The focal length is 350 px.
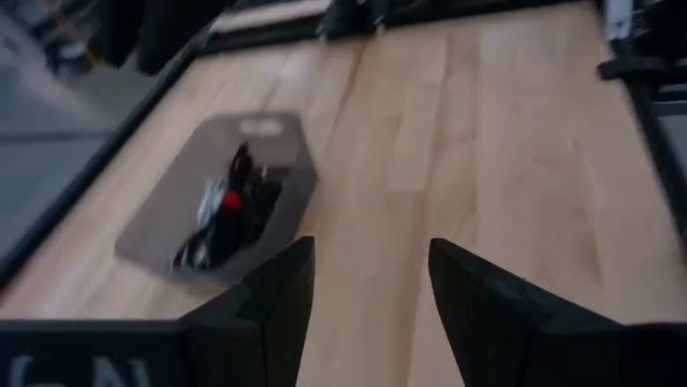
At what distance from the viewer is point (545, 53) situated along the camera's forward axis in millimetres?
465

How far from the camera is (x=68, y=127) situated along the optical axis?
2796 millimetres

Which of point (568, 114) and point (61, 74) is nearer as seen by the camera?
point (568, 114)

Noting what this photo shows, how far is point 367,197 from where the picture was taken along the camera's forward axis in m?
0.384

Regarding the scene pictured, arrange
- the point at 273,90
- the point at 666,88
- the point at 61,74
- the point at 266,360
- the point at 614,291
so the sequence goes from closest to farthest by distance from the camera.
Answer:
the point at 266,360 → the point at 614,291 → the point at 666,88 → the point at 273,90 → the point at 61,74

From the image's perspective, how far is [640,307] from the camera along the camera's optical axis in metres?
0.254

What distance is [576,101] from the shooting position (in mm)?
397

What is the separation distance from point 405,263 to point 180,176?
10.55 inches

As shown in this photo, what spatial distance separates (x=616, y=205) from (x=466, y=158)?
142 mm

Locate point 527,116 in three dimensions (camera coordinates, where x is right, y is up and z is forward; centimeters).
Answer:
(21.1, 9.3, 40.1)

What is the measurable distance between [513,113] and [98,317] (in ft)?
1.717

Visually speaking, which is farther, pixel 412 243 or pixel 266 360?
pixel 412 243

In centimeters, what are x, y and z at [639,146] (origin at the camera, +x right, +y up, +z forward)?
(29.0, 5.0, 33.9)

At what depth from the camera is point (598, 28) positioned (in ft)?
1.540

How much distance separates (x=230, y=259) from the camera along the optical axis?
314 mm

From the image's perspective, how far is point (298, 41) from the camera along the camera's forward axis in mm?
674

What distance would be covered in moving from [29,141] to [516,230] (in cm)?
374.1

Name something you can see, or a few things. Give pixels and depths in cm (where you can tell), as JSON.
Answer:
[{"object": "grey bin", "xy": [263, 132], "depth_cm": 40.3}, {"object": "USB-C Cables", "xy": [228, 208]}]
